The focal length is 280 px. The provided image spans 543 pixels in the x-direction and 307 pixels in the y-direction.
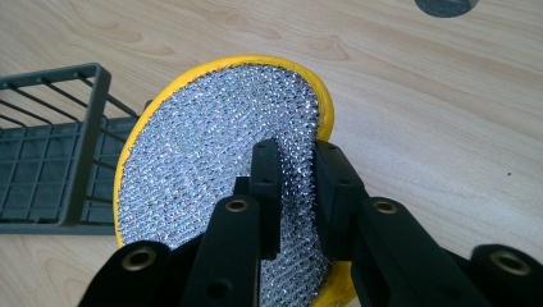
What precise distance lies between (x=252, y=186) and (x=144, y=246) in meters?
0.030

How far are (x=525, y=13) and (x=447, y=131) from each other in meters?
0.114

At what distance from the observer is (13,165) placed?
0.278 metres

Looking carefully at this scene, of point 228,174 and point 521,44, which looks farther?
point 521,44

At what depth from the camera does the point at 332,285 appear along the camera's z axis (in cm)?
9.1

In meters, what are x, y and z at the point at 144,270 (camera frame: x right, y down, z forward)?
(-0.025, 0.023, 0.055)

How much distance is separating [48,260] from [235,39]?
10.37 inches

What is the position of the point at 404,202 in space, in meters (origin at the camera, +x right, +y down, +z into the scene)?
(0.093, 0.035, 0.193)

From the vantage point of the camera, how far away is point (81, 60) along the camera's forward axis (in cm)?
31.2

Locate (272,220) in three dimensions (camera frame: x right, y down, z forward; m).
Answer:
(0.000, 0.019, 0.079)

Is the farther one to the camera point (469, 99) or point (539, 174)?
point (469, 99)

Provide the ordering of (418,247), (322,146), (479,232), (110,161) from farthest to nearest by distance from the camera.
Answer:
(110,161)
(479,232)
(322,146)
(418,247)

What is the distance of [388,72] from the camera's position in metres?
0.224

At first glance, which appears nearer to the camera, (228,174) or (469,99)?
(228,174)

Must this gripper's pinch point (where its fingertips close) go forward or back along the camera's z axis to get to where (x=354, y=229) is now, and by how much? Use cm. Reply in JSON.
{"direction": "back", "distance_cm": 3.4}

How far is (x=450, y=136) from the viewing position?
0.654 ft

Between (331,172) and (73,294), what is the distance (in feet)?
0.849

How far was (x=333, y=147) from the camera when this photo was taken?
99mm

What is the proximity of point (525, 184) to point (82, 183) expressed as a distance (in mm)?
265

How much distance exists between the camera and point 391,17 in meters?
0.238

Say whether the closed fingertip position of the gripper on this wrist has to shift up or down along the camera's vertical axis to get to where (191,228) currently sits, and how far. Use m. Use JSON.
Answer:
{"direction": "down", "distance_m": 0.022}

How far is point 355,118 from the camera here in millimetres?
219

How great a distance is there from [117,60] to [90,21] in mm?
82

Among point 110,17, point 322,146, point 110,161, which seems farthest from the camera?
point 110,17

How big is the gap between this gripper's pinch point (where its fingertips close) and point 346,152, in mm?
112

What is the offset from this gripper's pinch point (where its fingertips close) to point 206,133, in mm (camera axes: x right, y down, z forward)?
(-36, -15, 7)

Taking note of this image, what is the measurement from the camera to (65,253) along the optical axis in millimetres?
242
